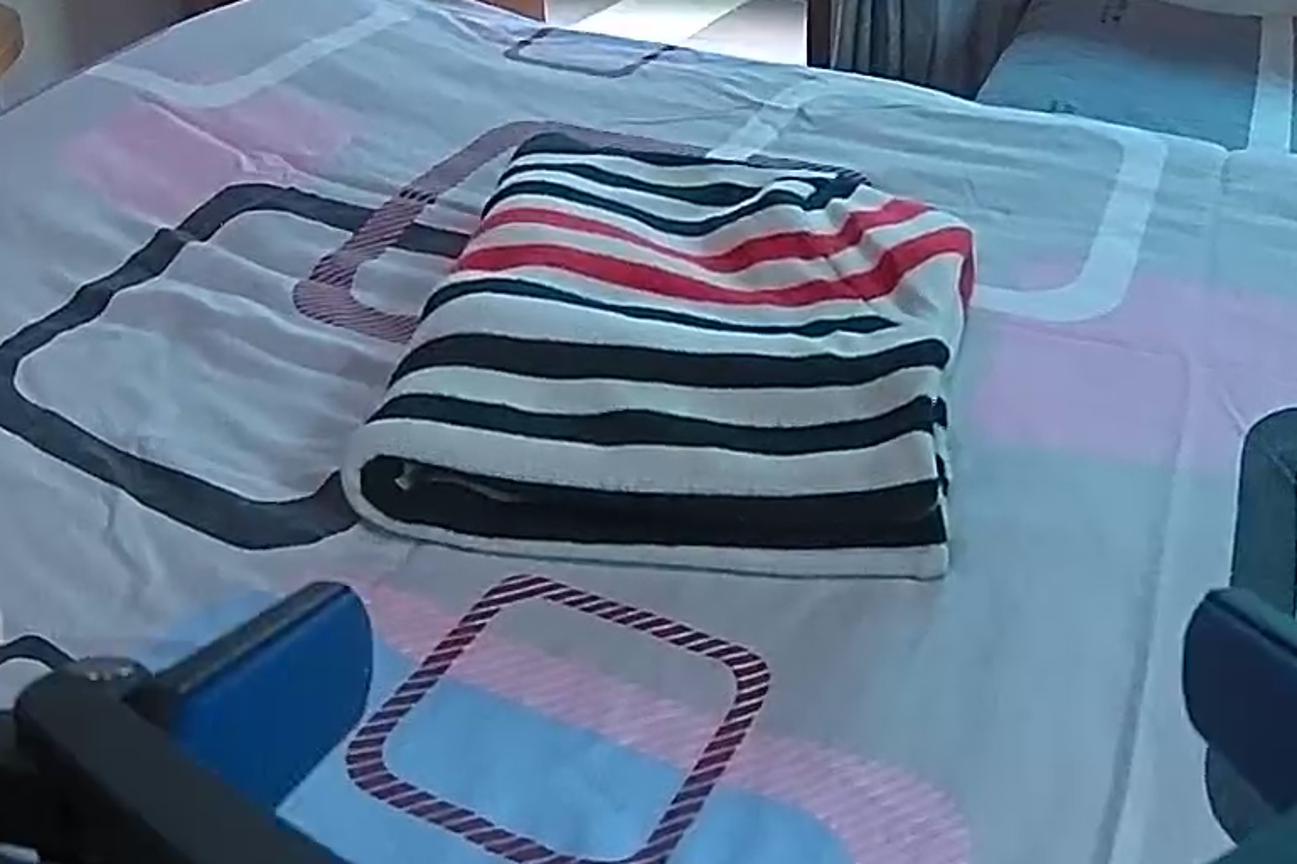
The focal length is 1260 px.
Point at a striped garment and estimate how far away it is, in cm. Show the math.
Pixel: (661, 362)
Edges: (415, 331), (947, 382)
Apparent size = √((947 - 415)² + (382 - 331)²) = 534 px
Physical size ≈ 20.2 cm
Depth = focal length × physical size / apparent size = 1260 × 20.2 / 534 = 47.7 cm
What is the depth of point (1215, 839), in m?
0.324
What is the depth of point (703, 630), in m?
0.406
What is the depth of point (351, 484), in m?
0.427
